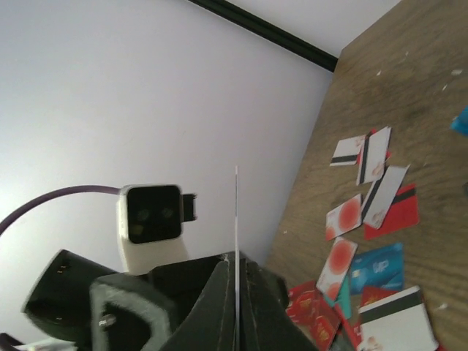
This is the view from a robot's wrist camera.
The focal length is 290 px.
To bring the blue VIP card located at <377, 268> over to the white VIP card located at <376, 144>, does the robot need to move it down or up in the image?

up

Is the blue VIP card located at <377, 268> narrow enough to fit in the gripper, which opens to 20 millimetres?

no

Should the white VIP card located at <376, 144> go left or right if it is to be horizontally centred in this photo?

left

